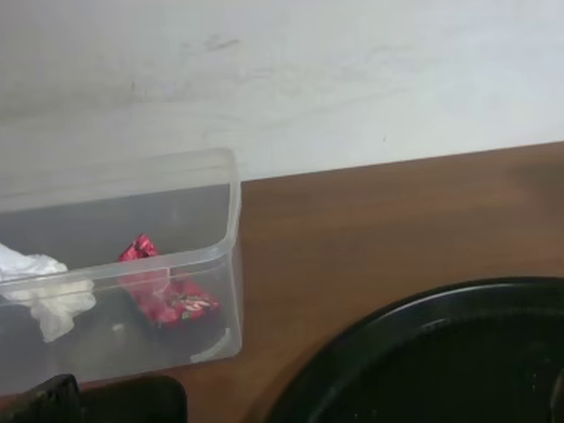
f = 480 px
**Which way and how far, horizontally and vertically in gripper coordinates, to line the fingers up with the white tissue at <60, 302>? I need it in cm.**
Move the gripper 15.6 centimeters to the left and 9.4 centimeters down.

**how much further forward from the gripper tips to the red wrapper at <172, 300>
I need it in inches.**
Approx. 7.1 inches.

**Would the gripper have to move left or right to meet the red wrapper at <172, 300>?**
Left, I think.

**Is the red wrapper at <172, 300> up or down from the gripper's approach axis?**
In the end effector's frame, the vertical direction toward the red wrapper at <172, 300> is down.

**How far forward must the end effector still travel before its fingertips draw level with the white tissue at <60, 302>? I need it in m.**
0.167 meters forward.

